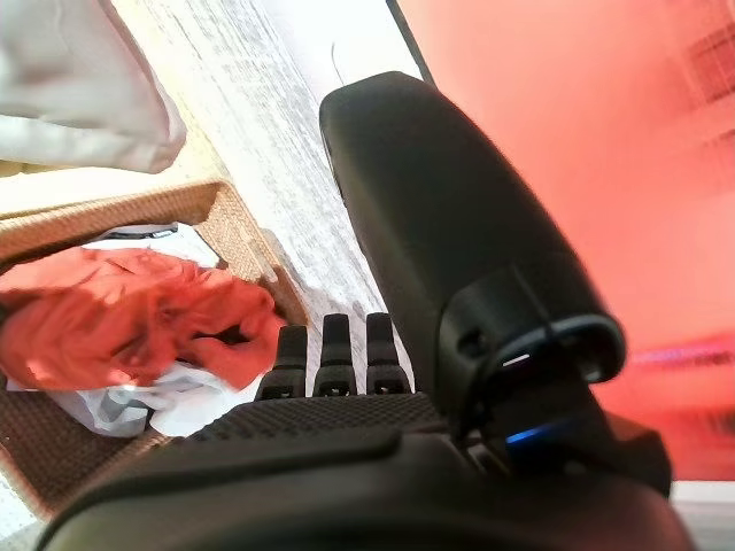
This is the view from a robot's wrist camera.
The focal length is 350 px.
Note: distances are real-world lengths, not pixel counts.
Q: distance between the spot at pixel (316, 93) and the spot at pixel (125, 28)?

~38.7 inches

Which object, the spot at pixel (125, 28) or the spot at pixel (316, 93), has more distance to the camera?

the spot at pixel (316, 93)

